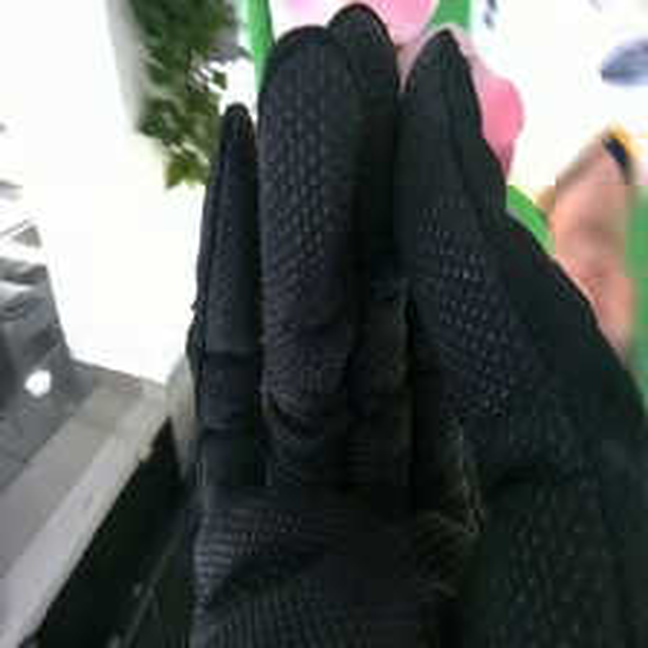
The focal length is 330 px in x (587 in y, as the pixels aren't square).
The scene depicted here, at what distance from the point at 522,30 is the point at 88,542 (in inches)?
117.13

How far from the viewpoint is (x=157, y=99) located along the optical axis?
1.848 meters

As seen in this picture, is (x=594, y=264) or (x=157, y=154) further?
(x=157, y=154)

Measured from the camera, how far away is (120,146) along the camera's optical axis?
196.3 cm

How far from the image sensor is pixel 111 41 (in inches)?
71.03

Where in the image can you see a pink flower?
[499,114]

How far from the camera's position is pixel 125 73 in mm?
1834

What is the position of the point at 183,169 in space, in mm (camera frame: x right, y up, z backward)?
(-857, 512, -1944)

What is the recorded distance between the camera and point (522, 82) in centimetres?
63.3

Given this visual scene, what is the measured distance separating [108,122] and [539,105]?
2.194 metres

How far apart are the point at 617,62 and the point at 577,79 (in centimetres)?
5.4

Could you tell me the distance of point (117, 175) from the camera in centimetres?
202.4

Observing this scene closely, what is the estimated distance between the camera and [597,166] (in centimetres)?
61.4

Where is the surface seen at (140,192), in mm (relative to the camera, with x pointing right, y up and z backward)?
(-1178, 459, -2047)

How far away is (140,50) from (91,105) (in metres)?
0.402

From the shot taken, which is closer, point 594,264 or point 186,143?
point 594,264

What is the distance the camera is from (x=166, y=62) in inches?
70.27
